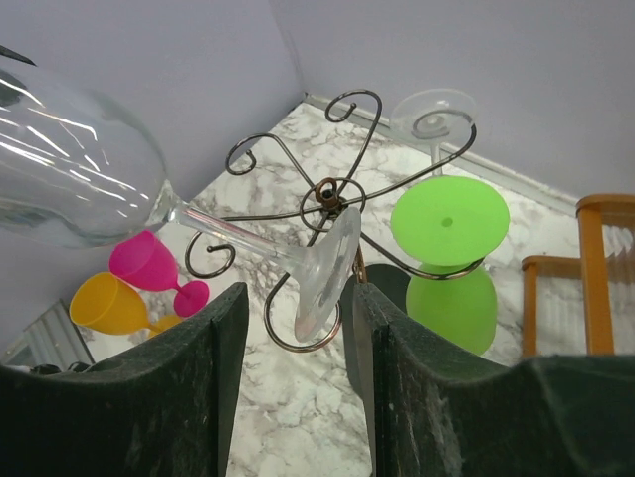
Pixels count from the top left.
Along the camera's viewing axis, the surface at [557, 316] is 52.0 cm out.
The segment joining the surface at [557, 316] and the surface at [354, 456] has a length of 32.8 cm.
The camera sees the surface at [377, 48] at a depth of 70.5 cm.
A straight line from the surface at [377, 48] to the surface at [358, 440] would be 64.1 cm long.
The camera is separated from the surface at [354, 456] by 50.1 cm.
Out of the surface at [358, 440] and the surface at [401, 375], closest to the camera is the surface at [401, 375].
The camera sees the surface at [568, 33] at a depth of 45.4 cm.
The z-distance from the camera to the surface at [175, 414] is 7.0 cm.
